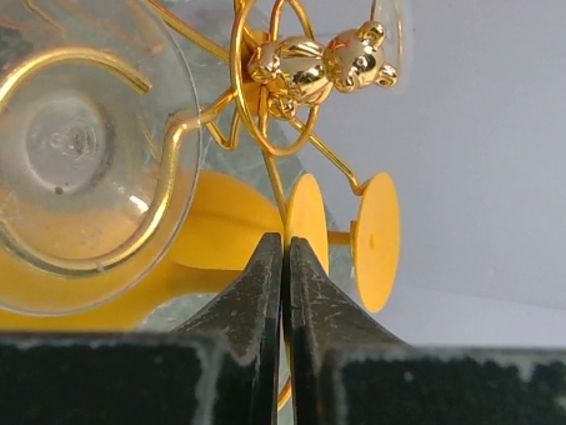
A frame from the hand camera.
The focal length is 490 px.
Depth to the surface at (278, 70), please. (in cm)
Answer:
17.9 centimetres.
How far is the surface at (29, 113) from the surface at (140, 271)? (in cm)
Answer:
4.4 centimetres.
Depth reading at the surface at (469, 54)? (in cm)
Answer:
51.6 centimetres.
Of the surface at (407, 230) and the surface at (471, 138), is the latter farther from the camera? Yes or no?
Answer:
No.
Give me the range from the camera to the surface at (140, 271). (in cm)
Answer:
11.7 centimetres.
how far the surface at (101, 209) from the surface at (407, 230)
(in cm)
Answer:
79.3 centimetres.
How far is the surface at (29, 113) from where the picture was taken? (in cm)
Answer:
9.2 centimetres.
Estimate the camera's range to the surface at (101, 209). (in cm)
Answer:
10.9 centimetres.
